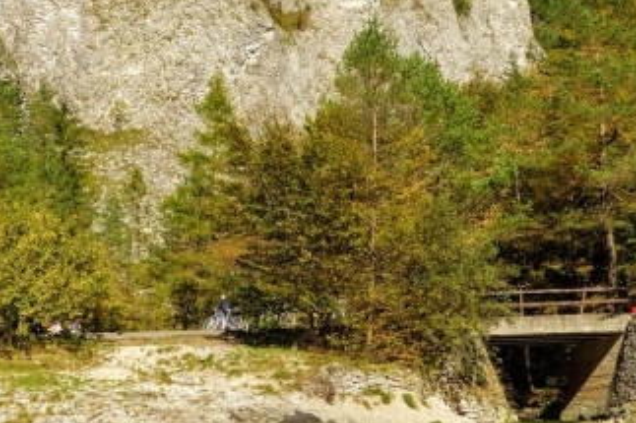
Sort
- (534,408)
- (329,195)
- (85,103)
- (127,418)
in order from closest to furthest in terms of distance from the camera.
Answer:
(127,418)
(329,195)
(534,408)
(85,103)

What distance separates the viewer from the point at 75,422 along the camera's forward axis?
20437mm

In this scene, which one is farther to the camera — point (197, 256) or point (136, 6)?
point (136, 6)

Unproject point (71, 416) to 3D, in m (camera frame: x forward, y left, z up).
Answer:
(20.69, 6.48, -5.42)

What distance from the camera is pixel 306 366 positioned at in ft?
86.4

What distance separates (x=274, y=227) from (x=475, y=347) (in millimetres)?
9405

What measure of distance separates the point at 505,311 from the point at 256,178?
11.7 metres

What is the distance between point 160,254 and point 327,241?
17.2 meters

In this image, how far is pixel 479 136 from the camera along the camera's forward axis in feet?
119

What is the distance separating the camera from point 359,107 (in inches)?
1248

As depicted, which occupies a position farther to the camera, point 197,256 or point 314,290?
point 197,256

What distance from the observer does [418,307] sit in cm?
2818

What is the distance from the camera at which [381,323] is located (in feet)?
91.5

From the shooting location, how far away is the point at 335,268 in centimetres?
2819

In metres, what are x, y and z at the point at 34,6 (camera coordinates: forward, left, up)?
(76.06, 27.52, 20.02)

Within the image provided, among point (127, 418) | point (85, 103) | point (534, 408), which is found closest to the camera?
point (127, 418)

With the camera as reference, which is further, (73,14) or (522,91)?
(73,14)

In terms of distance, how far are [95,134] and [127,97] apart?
200 inches

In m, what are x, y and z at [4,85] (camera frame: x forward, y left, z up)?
(59.98, 23.86, 9.68)

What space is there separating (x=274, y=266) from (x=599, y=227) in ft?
48.8

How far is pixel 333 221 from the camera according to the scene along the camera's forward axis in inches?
1117

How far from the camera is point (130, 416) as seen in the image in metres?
20.9

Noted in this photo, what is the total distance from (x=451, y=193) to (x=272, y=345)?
10345 millimetres
